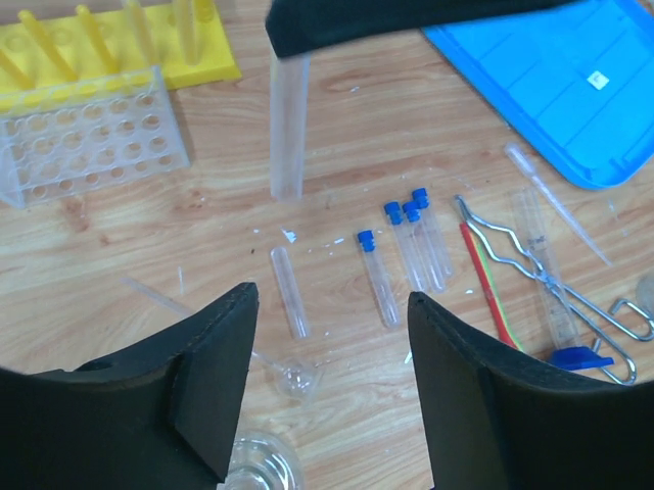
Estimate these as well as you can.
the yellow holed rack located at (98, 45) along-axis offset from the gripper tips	21.8 cm
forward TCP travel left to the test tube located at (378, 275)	12.1 cm
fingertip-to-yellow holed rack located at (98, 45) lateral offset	left by 17.8 cm
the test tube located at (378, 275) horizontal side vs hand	right
